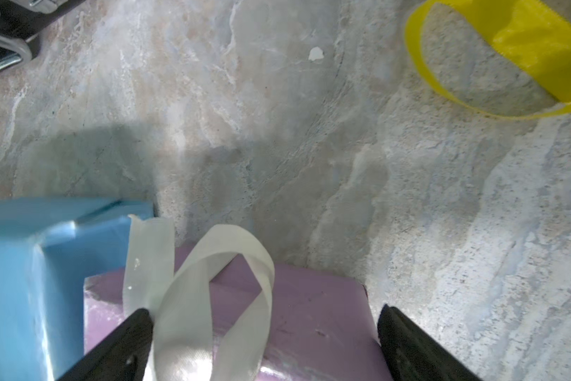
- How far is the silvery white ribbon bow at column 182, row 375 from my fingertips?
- 0.033 m.
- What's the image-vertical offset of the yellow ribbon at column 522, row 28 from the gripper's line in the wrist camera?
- Up: 0.100 m.
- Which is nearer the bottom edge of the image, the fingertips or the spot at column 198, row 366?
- The spot at column 198, row 366.
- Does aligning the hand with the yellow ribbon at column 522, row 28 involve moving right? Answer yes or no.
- Yes.
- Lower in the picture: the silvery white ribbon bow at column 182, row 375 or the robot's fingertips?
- The silvery white ribbon bow at column 182, row 375.
